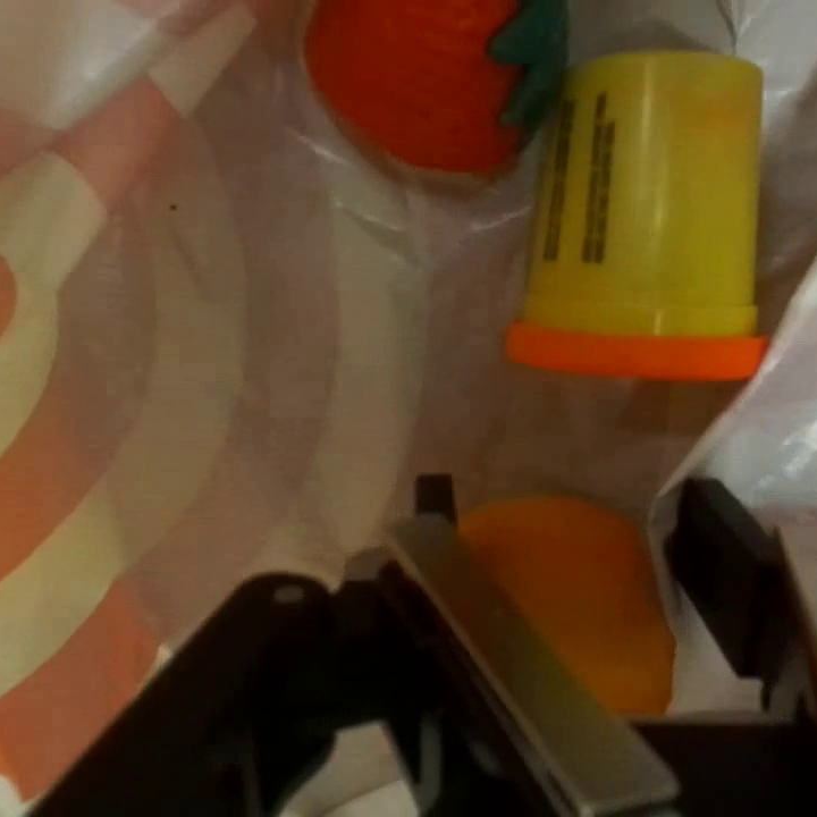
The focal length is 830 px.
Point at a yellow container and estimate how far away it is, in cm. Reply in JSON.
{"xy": [639, 291], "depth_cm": 14.4}
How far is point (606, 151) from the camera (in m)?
0.144
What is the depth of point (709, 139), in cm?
14.1
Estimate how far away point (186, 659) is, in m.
0.101
